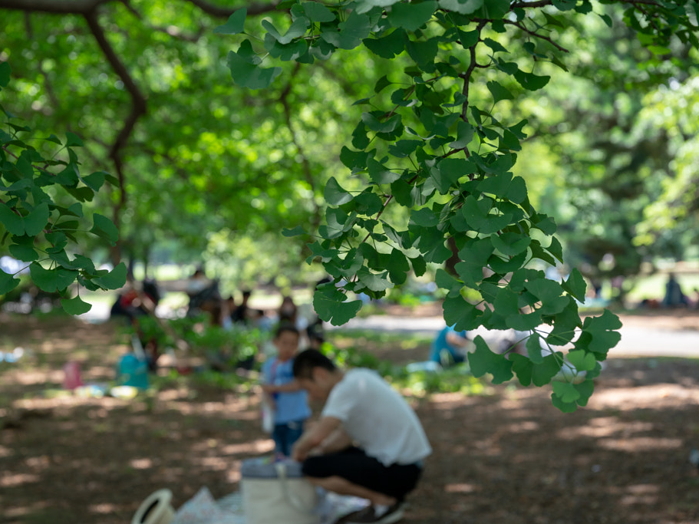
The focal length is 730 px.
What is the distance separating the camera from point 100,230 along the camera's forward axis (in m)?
1.92

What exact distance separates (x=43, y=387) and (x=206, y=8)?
7182 millimetres

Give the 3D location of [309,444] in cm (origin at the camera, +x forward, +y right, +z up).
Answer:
(455, -25, -113)

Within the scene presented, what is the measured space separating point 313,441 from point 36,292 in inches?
902

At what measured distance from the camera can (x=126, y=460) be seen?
6643mm

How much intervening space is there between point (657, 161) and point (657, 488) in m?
18.9

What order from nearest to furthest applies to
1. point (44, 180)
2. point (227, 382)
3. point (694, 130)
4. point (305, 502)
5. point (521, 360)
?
1. point (521, 360)
2. point (44, 180)
3. point (305, 502)
4. point (227, 382)
5. point (694, 130)

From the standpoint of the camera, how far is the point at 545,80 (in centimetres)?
213

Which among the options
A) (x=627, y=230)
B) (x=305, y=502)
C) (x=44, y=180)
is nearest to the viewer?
(x=44, y=180)

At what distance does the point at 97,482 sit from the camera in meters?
5.99

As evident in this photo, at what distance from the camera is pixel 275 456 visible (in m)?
6.00

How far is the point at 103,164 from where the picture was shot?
26.2ft

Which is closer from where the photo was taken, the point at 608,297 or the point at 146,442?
the point at 146,442

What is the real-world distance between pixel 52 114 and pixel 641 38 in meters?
6.83

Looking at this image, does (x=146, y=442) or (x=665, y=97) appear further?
(x=665, y=97)

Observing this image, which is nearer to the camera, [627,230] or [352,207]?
[352,207]

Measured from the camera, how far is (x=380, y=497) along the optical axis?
15.3ft

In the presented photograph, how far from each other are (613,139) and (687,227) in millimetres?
4209

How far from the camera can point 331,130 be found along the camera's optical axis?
39.3 ft

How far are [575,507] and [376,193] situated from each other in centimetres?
395

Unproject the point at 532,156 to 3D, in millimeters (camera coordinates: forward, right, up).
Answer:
(21422, 5302, 3077)

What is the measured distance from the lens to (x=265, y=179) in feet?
25.0

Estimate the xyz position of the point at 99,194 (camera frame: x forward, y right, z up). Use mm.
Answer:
(11965, -4114, 1111)
